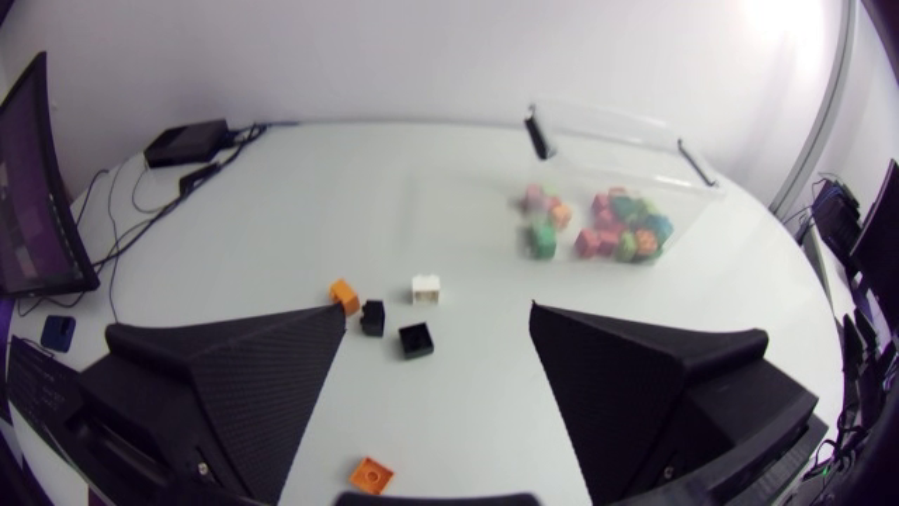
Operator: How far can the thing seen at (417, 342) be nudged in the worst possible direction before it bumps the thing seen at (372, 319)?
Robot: 2 centimeters
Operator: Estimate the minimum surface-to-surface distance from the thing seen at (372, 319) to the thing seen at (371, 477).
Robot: 14 centimeters
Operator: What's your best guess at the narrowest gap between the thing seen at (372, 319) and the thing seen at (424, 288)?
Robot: 4 centimeters
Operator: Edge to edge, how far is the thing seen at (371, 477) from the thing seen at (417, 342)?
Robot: 11 centimeters
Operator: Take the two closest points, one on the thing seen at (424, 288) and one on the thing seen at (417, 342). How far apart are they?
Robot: 4 centimeters
